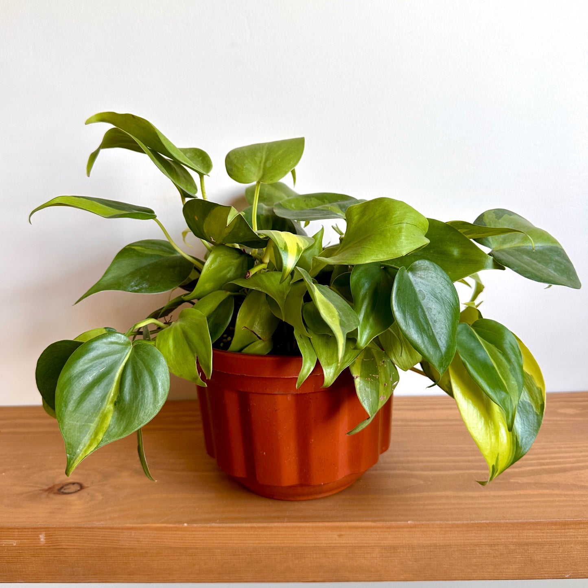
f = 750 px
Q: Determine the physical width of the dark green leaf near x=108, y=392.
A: 6.8 cm
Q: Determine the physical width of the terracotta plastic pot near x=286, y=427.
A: 15.3 cm
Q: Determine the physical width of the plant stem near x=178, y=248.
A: 0.4 cm
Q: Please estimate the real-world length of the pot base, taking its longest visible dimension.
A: 10.7 cm
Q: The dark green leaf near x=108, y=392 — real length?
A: 10.4 cm
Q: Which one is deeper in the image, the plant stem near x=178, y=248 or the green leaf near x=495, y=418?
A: The plant stem
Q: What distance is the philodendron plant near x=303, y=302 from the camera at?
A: 56.1 cm
